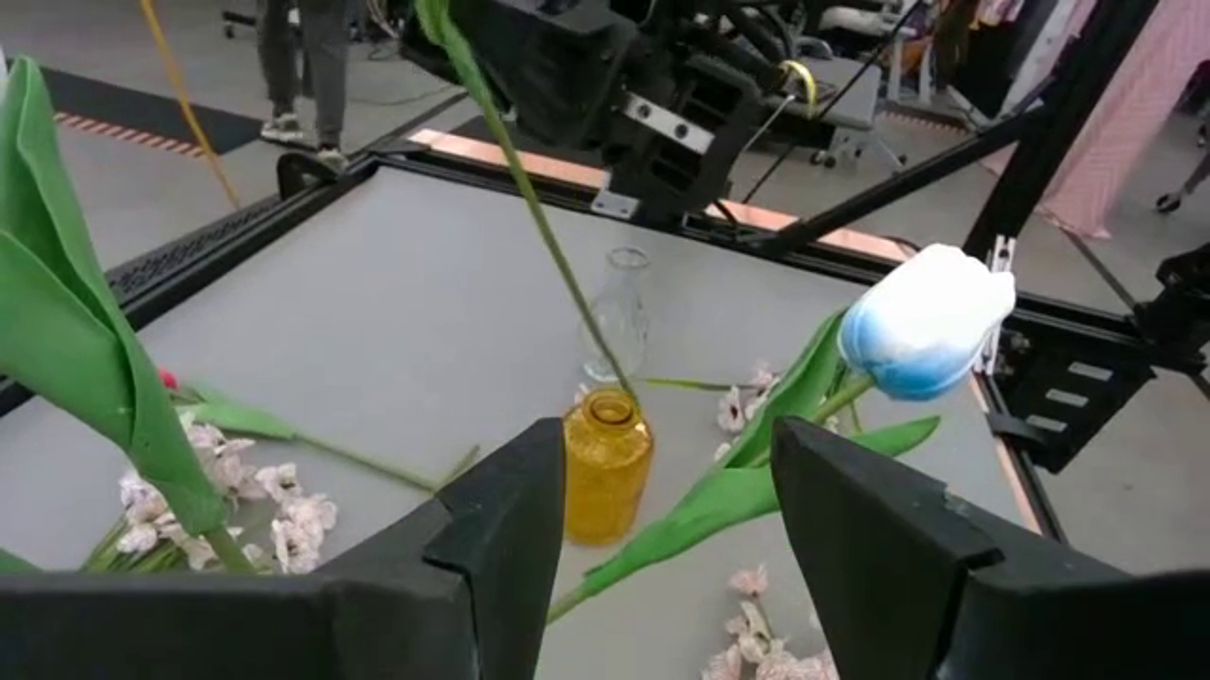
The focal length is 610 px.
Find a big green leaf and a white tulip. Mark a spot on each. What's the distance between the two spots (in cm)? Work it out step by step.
Big green leaf: pixel (78, 359), depth ~ 11.7 cm
White tulip: pixel (929, 323), depth ~ 15.9 cm
Offset across the image ~ 18.6 cm
Depth offset = 15.9 - 11.7 = 4.2 cm
Total distance = sqrt(offset across the image**2 + depth offset**2) = sqrt(18.6**2 + 4.2**2) = 19.1 cm
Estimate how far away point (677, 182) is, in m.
0.279
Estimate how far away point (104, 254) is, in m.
2.008
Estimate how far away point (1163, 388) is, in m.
2.339
